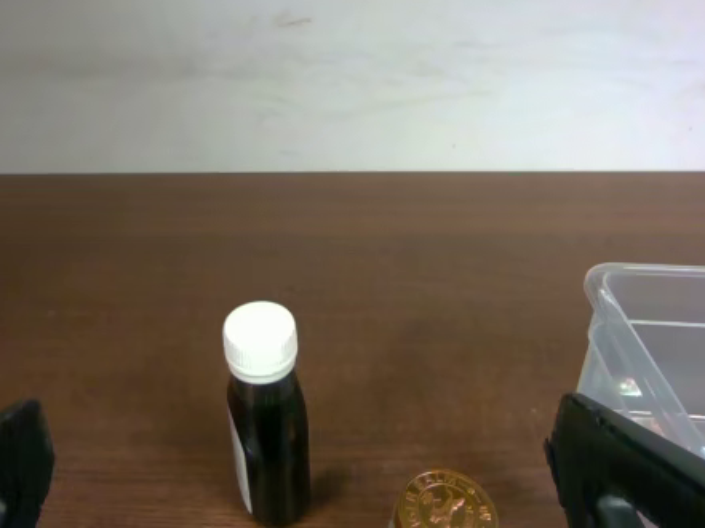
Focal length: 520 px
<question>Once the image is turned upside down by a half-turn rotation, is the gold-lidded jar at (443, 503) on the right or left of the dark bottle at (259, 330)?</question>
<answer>Left</answer>
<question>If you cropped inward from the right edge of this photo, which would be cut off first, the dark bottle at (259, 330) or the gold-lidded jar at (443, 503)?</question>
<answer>The gold-lidded jar</answer>
